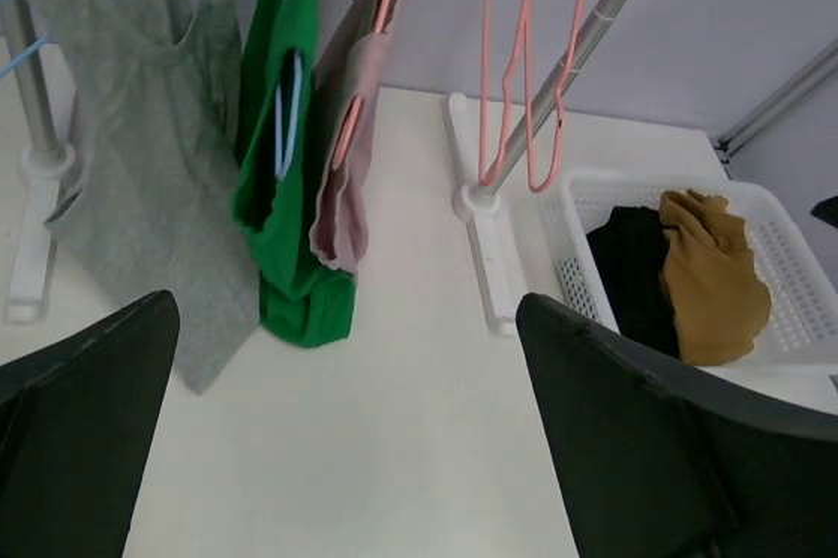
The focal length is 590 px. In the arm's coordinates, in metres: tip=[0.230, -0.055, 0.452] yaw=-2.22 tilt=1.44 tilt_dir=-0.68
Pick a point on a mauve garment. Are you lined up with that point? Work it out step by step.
Mauve garment: pixel (350, 65)
Spot straight below the gripper: (229, 513)
Error right in the image ≈ 0.024 m
Error up in the image ≈ 0.229 m
Image right, in the arm's axes = (cos(yaw), sin(yaw)) = (cos(-2.22), sin(-2.22)) = (-0.605, -0.797)
Image up, in the arm's axes = (-sin(yaw), cos(yaw)) = (0.797, -0.605)
Move = error right × image right + error up × image up = 0.024 × (-0.605, -0.797) + 0.229 × (0.797, -0.605) = (0.168, -0.158) m
Target = tip + move = (0.230, -0.055) + (0.168, -0.158) = (0.398, -0.213) m
Length of the move = √(0.168² + (-0.158)²) = 0.231 m
Lined up (within 0.02 m)? 0.231 ≥ 0.02, so no
